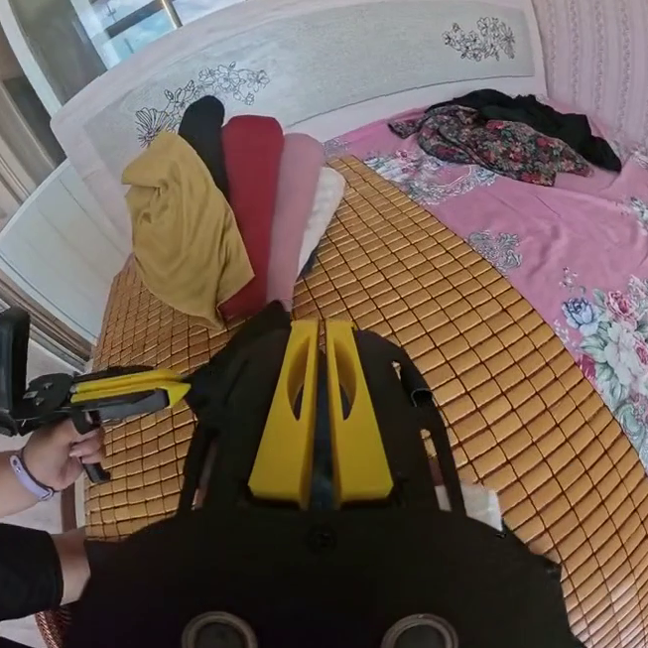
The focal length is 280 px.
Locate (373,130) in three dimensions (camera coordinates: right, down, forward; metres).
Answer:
(0.171, -0.661, 0.810)

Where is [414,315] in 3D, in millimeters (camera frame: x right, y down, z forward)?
(136, -13, 405)

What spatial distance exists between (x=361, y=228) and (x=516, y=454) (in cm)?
47.5

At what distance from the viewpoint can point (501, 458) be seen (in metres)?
0.267

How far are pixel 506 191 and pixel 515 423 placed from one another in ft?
1.672

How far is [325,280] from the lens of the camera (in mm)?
488

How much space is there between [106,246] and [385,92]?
1234mm

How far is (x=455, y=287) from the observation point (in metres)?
0.410

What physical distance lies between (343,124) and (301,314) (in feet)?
2.462

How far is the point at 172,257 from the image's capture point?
15.87 inches

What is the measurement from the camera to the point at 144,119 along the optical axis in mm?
594

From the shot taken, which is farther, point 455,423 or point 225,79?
point 225,79

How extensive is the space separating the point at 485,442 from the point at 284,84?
98.9cm

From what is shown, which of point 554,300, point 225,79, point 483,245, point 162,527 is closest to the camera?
point 162,527

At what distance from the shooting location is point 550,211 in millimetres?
443

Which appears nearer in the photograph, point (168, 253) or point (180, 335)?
point (168, 253)

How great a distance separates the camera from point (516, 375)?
1.027 ft

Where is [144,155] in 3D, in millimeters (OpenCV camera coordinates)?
(-296, -276, 351)

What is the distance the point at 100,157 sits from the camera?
621 mm

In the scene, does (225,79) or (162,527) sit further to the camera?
(225,79)

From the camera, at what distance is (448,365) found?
0.348m

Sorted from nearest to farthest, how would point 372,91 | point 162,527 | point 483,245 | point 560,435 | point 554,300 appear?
point 162,527 < point 560,435 < point 554,300 < point 483,245 < point 372,91

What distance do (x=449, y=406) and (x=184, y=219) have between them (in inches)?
17.80
